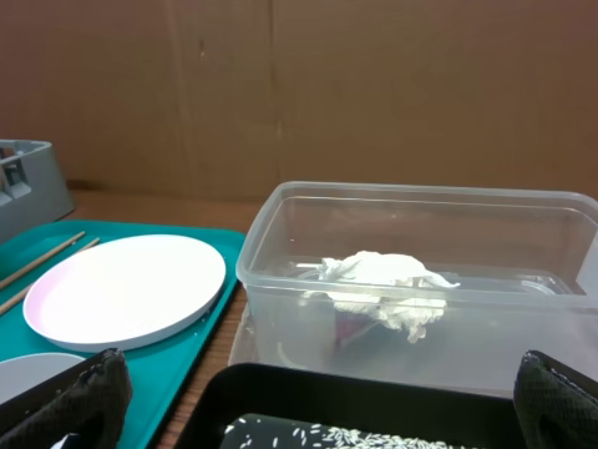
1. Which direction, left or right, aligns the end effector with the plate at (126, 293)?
I'm going with left.
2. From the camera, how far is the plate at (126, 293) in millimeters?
Estimated at 412 millimeters.
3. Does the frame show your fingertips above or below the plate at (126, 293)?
In the frame, the fingertips are below the plate at (126, 293).
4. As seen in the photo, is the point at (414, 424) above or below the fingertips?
In the photo, the point at (414, 424) is below the fingertips.
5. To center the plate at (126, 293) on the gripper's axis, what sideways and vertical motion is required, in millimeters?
It's 200 millimeters left and 166 millimeters down.
